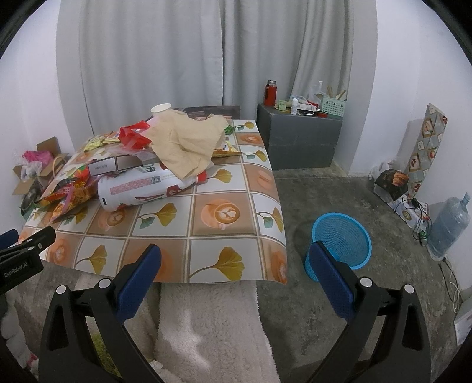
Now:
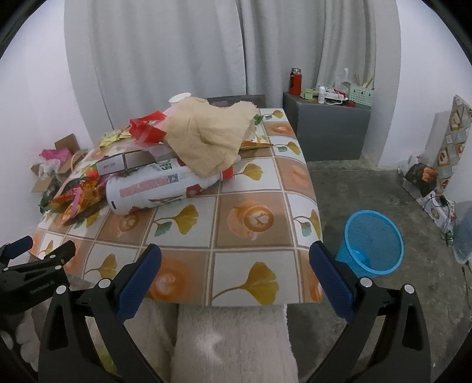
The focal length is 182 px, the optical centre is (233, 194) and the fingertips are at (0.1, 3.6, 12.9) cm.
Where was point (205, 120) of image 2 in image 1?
[183, 131]
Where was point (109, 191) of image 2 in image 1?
[100, 189]
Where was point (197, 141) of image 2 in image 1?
[177, 149]
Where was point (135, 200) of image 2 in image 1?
[123, 198]
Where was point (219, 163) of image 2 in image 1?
[195, 168]
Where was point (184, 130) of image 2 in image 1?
[166, 139]
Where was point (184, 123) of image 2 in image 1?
[166, 133]
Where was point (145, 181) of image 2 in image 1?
[132, 181]
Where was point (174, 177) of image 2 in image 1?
[157, 178]
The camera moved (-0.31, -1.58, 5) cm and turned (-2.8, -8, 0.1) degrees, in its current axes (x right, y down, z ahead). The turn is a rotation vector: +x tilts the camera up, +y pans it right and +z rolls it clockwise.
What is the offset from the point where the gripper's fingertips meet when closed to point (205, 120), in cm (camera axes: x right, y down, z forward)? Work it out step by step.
In image 1: (183, 131)
Lens distortion: small
With the camera's turn undone = (183, 131) rotated by (2.8, 8, -0.1) degrees = (209, 123)
Parallax in x = 209 - 205 = 4 px, too small to triangulate
Depth by eye: about 24.6 cm
Right of the camera: about -4.2 cm
Down from the camera: about -10.8 cm
Offset = (right, down, depth) - fingertips = (-4.2, -10.8, 24.6) - (0.1, 3.6, 12.9) = (-4.3, -14.4, 11.7) cm
Is that point where the fingertips would close? no
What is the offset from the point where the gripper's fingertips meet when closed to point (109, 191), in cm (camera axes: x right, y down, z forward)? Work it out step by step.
In image 1: (100, 189)
Lens distortion: too large to triangulate
Depth by eye: about 21.8 cm
Right of the camera: about -18.0 cm
Down from the camera: about -0.5 cm
Offset = (right, down, depth) - fingertips = (-18.0, -0.5, 21.8) - (0.1, 3.6, 12.9) = (-18.1, -4.1, 8.9) cm
Is that point where the fingertips would close? no
